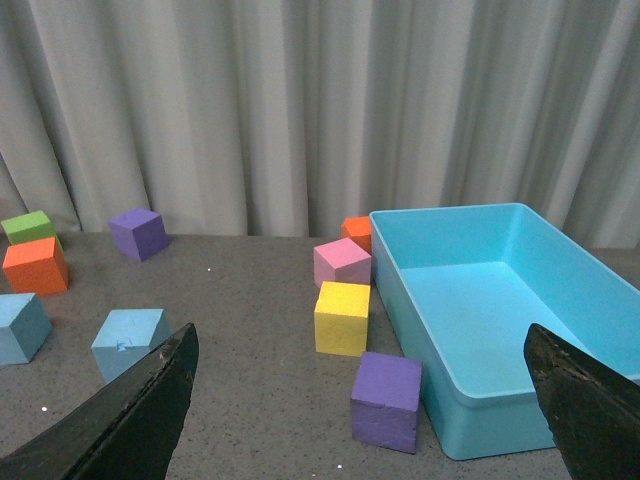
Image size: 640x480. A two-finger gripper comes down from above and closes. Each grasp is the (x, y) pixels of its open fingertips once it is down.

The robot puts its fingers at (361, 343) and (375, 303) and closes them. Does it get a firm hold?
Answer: No

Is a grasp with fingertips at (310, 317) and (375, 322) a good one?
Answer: Yes

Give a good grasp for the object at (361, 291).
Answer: [[310, 315], [376, 321]]

